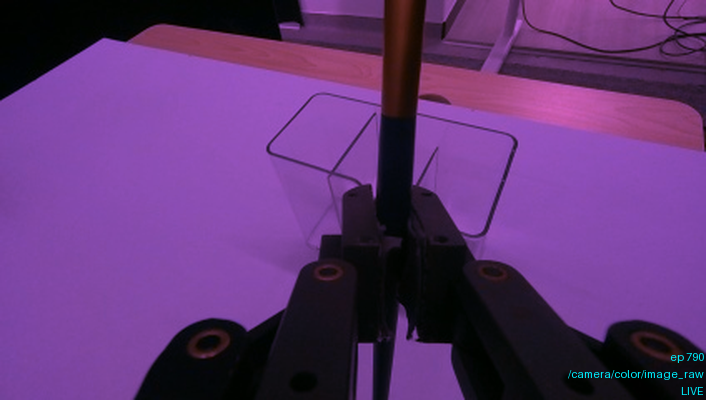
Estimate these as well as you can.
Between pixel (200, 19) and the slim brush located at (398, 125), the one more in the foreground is the slim brush located at (398, 125).
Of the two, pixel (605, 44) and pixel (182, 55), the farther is pixel (605, 44).
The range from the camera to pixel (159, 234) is 12.3 in.
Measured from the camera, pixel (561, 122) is 14.5 in away.
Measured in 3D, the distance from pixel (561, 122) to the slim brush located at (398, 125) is 14.0 in.
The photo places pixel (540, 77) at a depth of 57.4 in.
